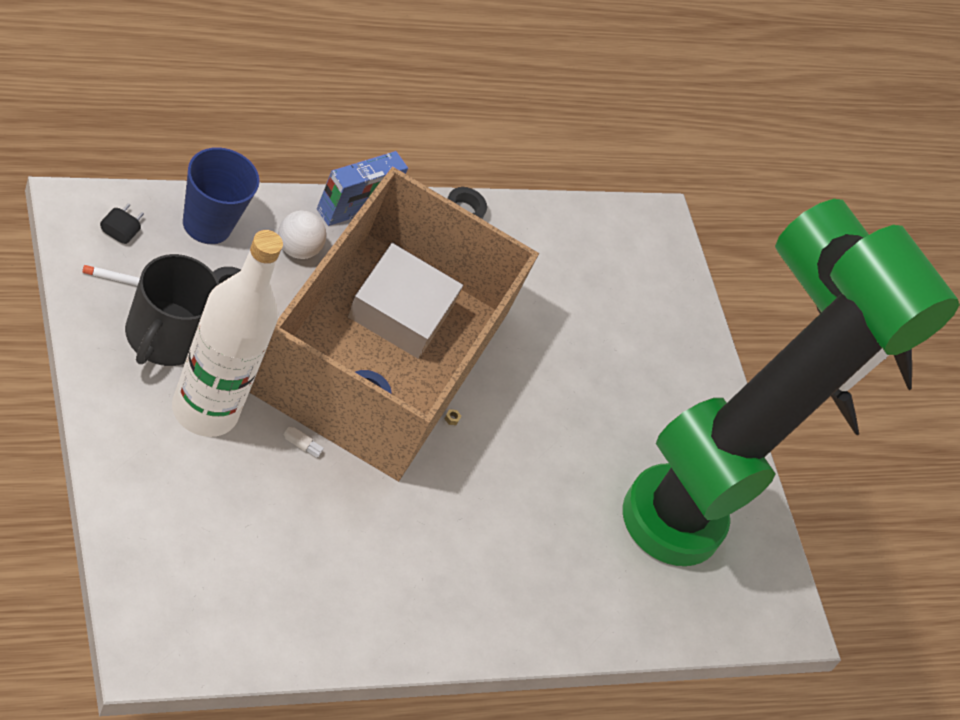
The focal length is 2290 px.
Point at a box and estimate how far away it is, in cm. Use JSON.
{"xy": [354, 186], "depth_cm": 270.5}
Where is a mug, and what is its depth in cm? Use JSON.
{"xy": [168, 308], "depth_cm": 259.9}
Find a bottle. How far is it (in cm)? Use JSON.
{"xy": [229, 344], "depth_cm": 238.6}
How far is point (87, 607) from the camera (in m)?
2.363
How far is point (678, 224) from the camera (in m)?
2.932
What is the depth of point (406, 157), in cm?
415.8
